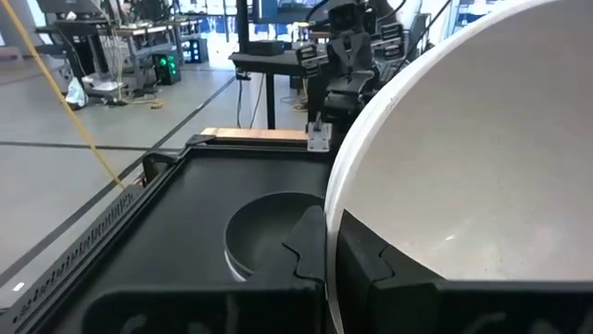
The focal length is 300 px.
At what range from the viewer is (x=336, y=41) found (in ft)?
1.644

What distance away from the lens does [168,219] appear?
51.7 cm

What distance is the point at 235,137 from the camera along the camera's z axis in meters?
0.785

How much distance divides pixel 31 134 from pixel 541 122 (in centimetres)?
407.7

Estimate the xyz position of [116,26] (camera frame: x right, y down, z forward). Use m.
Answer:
(-2.347, -1.844, 3.814)

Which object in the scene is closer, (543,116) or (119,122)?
(543,116)

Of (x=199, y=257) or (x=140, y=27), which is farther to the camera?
(x=140, y=27)

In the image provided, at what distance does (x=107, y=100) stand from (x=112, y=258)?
13.862 ft

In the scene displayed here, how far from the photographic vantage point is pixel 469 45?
105 mm

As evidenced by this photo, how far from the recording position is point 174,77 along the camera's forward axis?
477.8 centimetres

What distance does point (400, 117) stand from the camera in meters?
0.115

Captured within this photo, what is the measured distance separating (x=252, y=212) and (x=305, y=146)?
39.2 centimetres

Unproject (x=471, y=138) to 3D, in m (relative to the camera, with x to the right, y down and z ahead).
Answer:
(0.078, -0.014, 0.134)

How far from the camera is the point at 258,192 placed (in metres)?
0.596

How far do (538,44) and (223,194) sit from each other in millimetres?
541

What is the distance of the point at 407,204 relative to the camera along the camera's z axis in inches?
5.23

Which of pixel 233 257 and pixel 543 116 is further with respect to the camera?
pixel 233 257

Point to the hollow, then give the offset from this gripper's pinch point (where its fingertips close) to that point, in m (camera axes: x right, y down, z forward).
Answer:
(445, 176), offset (0.057, -0.016, 0.028)
